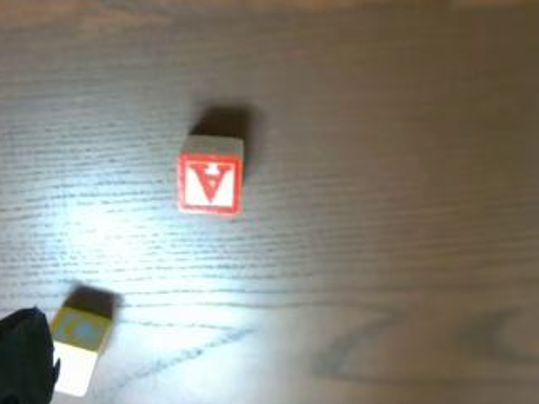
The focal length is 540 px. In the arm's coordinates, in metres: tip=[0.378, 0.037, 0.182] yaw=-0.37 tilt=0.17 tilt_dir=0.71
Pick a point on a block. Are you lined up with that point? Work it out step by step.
Block: pixel (214, 154)
Going straight down, the gripper lands at: (278, 116)
Gap right in the image ≈ -0.030 m
Gap up in the image ≈ -0.013 m
Image right, in the arm's axes = (cos(yaw), sin(yaw)) = (cos(-0.37), sin(-0.37)) = (0.932, -0.362)
Image up, in the arm's axes = (-sin(yaw), cos(yaw)) = (0.362, 0.932)
Move = gap right * image right + gap up * image up = -0.030 * (0.932, -0.362) + (-0.013) * (0.362, 0.932) = (-0.033, -0.001) m
New position = tip + move = (0.378, 0.037) + (-0.033, -0.001) = (0.345, 0.036) m
Length of the move = sqrt((-0.033)^2 + (-0.001)^2) = 0.033 m
Lined up (within 0.02 m)? 0.033 >= 0.02, so no
